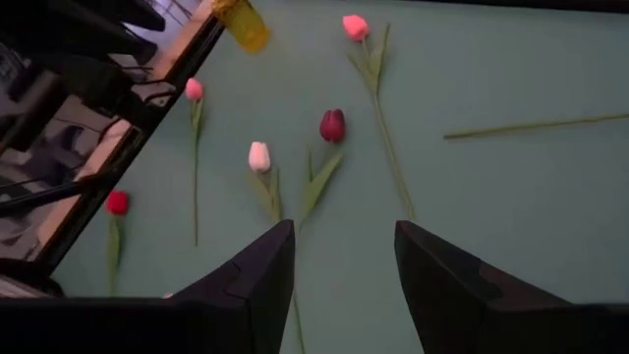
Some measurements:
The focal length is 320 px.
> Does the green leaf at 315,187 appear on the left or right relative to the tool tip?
left
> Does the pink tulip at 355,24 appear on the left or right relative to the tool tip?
right
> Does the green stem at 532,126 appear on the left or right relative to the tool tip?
right
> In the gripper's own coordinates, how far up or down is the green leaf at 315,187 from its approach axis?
10.0 cm down
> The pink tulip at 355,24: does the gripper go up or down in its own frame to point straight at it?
up
